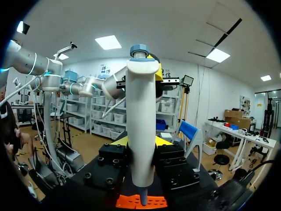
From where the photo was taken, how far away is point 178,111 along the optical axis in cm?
209.0

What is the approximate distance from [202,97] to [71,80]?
4737mm

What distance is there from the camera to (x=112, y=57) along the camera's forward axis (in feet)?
9.60

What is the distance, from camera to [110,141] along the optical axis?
2.20m

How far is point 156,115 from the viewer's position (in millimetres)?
2686

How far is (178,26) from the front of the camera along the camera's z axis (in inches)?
47.89

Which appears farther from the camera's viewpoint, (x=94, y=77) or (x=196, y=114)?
(x=196, y=114)

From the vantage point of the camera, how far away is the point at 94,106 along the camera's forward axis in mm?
2845

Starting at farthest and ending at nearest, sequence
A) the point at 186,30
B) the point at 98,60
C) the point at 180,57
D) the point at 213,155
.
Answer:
the point at 98,60, the point at 180,57, the point at 213,155, the point at 186,30

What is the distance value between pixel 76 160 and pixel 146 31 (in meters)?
2.57

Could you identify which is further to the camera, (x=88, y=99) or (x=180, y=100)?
(x=88, y=99)

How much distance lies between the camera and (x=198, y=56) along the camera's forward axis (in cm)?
211.1

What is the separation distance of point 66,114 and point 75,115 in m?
1.78

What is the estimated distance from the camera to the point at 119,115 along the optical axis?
2311mm

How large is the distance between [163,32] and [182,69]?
1487mm

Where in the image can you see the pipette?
[141,110]

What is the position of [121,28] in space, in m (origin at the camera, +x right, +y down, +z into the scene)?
(-0.445, -1.573, 1.457)

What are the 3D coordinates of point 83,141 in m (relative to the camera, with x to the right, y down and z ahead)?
(-1.476, 0.978, 1.834)
